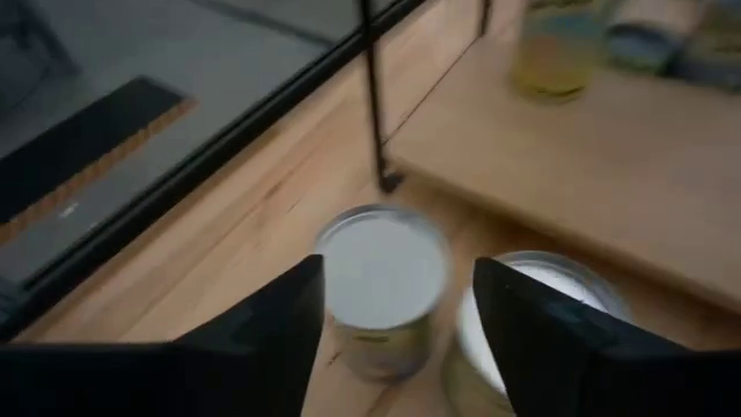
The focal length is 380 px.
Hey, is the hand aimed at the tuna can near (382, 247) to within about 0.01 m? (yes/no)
no

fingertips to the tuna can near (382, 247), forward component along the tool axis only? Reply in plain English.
Along the tool axis, the tuna can near (382, 247) sits beyond the tool tip by 0.070 m.

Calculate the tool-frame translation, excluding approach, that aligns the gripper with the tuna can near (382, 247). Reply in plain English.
To line the gripper up with the tuna can near (382, 247) in its own frame, it should move 0.006 m left and 0.024 m down.

